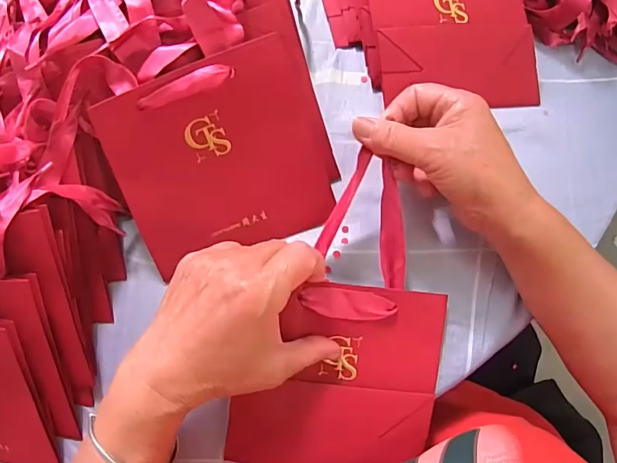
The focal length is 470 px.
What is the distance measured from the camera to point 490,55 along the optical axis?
0.35m

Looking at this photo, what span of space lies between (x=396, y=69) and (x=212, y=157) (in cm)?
15.9

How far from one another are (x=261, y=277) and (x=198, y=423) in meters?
0.13

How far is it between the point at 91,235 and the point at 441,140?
24.9cm

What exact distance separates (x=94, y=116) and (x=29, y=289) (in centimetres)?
12.5

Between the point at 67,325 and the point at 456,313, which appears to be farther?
the point at 456,313

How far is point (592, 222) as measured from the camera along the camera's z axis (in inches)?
12.86

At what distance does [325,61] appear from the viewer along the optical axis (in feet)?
1.23

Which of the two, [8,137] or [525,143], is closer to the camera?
[8,137]

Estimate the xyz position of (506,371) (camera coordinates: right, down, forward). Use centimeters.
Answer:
(22.7, 16.0, 48.9)

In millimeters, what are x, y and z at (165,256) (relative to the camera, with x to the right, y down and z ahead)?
(-102, 18, 326)

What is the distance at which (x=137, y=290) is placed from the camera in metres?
0.34

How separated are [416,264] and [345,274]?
0.171ft

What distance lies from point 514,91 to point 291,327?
0.26 metres

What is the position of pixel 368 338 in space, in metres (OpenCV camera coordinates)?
(0.040, 0.072, 0.310)

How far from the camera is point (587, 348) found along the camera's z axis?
264mm

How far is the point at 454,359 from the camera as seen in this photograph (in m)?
0.31

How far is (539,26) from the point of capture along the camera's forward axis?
363 mm

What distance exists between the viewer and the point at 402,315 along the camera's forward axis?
1.026 feet

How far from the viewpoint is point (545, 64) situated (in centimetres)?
36.8
